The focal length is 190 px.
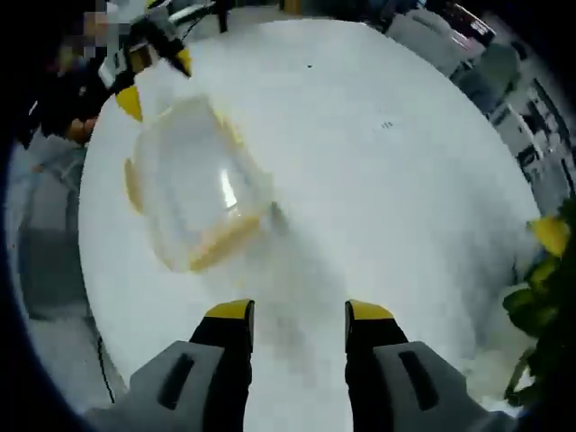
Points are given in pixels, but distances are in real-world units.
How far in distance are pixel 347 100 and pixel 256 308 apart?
33.8cm

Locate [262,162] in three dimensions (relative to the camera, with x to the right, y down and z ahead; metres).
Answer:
(-0.040, -0.070, 0.227)

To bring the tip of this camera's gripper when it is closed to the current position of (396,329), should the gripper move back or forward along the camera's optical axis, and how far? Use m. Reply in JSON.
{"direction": "back", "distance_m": 0.056}

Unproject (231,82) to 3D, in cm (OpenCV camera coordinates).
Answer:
(-12.1, -26.1, 28.2)

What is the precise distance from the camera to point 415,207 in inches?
8.53

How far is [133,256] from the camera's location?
185mm

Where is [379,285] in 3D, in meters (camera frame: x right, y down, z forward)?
(0.093, 0.073, 0.185)

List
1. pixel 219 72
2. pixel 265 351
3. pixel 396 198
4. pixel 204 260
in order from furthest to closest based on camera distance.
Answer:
pixel 219 72 → pixel 396 198 → pixel 204 260 → pixel 265 351

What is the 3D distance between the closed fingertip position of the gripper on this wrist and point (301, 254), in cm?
7.0

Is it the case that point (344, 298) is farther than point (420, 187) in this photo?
No

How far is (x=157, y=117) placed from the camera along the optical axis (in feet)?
0.840

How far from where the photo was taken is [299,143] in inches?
9.35

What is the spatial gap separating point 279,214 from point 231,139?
129 mm

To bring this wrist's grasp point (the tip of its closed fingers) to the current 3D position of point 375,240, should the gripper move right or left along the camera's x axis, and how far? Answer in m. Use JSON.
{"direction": "right", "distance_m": 0.080}

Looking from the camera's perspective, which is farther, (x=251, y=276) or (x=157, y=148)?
(x=157, y=148)

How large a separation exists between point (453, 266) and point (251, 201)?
0.283 metres

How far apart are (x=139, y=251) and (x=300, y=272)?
21.1 centimetres

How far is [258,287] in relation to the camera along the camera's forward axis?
7.22 inches

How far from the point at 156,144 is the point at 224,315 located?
0.301m

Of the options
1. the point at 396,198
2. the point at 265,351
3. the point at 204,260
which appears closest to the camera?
the point at 265,351

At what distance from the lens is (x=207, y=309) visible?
174 mm

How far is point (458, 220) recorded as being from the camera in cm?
21.4

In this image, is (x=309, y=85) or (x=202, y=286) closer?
(x=202, y=286)

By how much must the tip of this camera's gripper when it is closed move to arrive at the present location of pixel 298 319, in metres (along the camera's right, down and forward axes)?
(-0.008, 0.046, 0.046)

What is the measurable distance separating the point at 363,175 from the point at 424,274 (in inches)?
5.81

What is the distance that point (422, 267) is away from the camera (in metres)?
0.191

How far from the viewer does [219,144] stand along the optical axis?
234 mm
